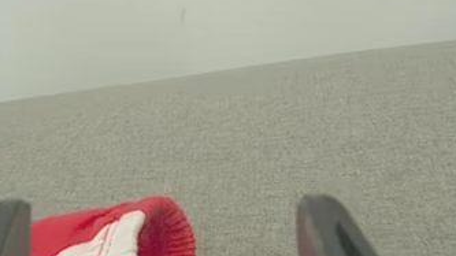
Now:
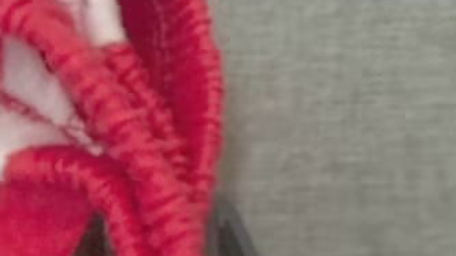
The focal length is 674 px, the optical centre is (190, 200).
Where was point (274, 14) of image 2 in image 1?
out of view
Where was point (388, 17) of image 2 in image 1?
out of view
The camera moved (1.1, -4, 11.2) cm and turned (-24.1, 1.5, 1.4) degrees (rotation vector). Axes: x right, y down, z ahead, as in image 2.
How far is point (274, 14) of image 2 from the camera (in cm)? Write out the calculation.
In image 1: out of view, so can't triangulate
Estimated depth ≈ 13.5 cm
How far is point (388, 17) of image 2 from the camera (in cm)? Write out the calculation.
In image 1: out of view, so can't triangulate
Estimated depth ≈ 13.0 cm
